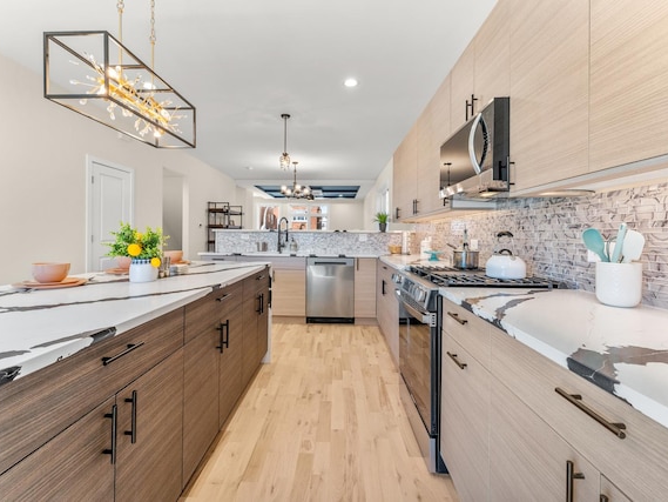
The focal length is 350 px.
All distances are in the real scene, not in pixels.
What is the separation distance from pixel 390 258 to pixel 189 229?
429 cm

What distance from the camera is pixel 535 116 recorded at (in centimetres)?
148

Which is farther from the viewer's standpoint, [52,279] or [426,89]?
[426,89]

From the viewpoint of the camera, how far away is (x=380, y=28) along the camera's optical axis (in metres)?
2.45

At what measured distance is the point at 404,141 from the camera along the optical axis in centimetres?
443

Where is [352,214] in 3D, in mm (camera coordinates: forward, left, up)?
(13734, -719, 1419)

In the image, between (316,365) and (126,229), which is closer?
(126,229)

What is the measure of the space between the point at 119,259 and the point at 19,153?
190cm

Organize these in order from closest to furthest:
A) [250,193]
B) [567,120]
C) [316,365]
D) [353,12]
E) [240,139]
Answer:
[567,120]
[353,12]
[316,365]
[240,139]
[250,193]

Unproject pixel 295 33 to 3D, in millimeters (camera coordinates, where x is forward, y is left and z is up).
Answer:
(2483, 277, 1541)

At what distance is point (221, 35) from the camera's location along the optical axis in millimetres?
2508

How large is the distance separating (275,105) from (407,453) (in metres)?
3.49

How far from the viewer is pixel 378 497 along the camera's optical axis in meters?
1.52

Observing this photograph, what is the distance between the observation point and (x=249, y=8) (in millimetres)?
2206

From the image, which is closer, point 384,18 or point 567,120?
point 567,120

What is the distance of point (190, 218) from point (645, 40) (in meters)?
6.70

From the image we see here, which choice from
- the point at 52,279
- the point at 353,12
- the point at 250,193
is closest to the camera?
the point at 52,279

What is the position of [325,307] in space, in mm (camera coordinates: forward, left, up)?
(4592, 112, -738)

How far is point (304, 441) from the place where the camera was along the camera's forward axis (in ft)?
6.28

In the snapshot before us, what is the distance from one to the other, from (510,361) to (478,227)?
2009 millimetres

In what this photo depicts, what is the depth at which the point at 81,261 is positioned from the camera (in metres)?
3.80

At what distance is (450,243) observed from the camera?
352 centimetres

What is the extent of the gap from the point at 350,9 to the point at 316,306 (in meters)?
3.28
